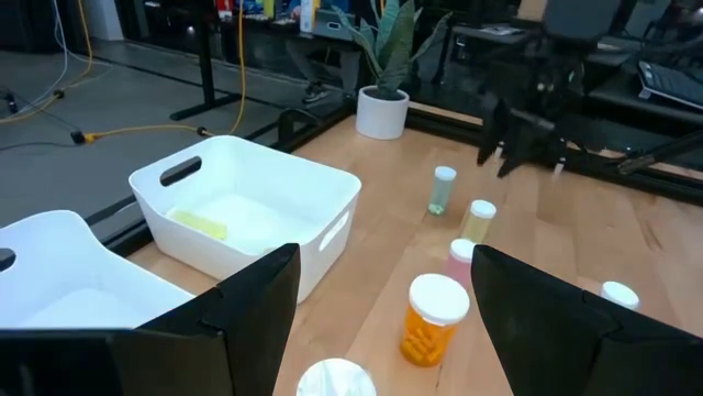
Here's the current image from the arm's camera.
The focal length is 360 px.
Query: How far forward must the end effector still travel before its fingertips come level with the orange bottle at pixel (x=428, y=320)? Give it in mm. Tell me briefly.
Result: About 112 millimeters.
Query: Relative to my gripper, is the orange bottle at pixel (x=428, y=320) on the left or the right? Tell me briefly.
Result: Right, judging by the image.
Query: Does pointing the jaws straight at the orange bottle at pixel (x=428, y=320) require an upward or a downward shift in the gripper camera image? Tell me briefly.
Result: Move the hand down.
